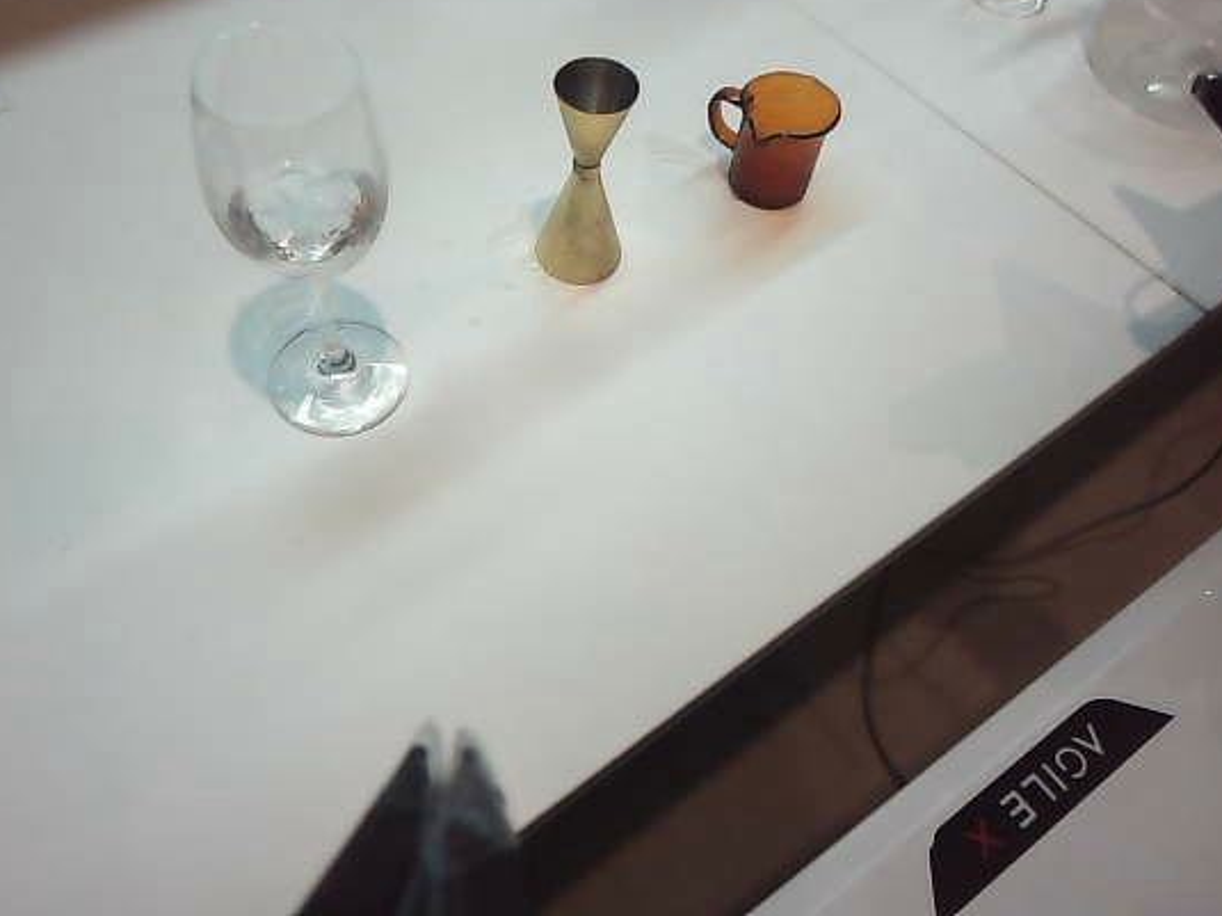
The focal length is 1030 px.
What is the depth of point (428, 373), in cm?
56.5
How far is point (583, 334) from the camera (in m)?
0.58
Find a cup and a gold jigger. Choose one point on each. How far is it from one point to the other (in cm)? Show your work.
Cup: at (789, 110), depth ≈ 61.7 cm
Gold jigger: at (597, 92), depth ≈ 52.6 cm
Difference in the image plane ≈ 11.9 cm
Depth difference = 61.7 − 52.6 = 9.1 cm
Total distance = √(difference in the image plane² + depth difference²) = √(11.9² + 9.1²) = 15.0 cm
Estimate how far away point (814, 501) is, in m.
0.53
